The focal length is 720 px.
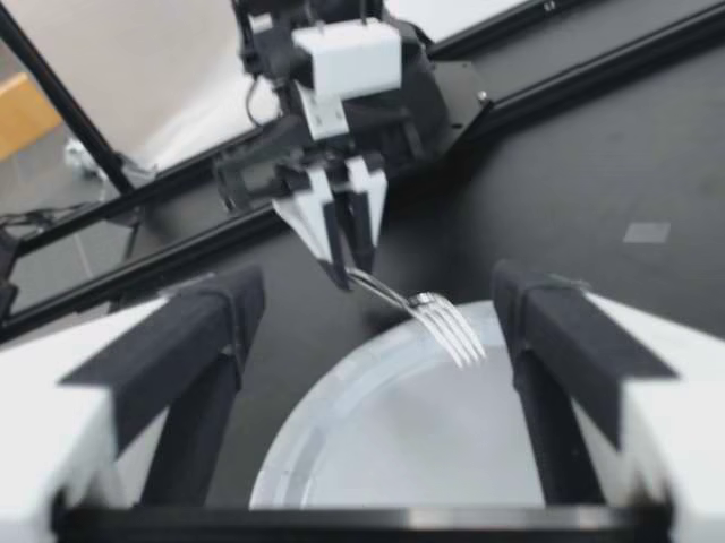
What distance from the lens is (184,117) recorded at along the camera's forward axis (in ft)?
2.924

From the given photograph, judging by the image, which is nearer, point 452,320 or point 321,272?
point 452,320

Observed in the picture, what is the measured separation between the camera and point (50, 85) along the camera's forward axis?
776mm

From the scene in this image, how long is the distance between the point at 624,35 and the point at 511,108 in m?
0.137

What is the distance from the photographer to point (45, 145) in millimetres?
3540

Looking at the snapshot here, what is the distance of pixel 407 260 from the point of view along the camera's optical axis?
0.579 meters

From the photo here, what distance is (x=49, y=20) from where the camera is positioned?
0.759 m

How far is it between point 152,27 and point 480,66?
1.210 feet

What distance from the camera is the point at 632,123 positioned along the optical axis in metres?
0.583

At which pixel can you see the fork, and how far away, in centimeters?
(436, 319), 47.6 centimeters

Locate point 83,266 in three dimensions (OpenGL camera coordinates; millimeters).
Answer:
(-930, 52, -2432)

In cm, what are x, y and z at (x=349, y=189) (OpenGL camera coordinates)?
(-0.7, 6.3, -49.4)

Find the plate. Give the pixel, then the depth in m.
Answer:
(374, 464), 0.441 m

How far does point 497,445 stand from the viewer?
0.414 meters

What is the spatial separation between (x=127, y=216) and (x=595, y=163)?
21.59 inches

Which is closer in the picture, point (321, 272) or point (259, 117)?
point (321, 272)

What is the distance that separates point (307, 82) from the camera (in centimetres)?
42.6

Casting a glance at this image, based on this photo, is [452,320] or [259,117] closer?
[452,320]

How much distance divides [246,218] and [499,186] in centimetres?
25.1
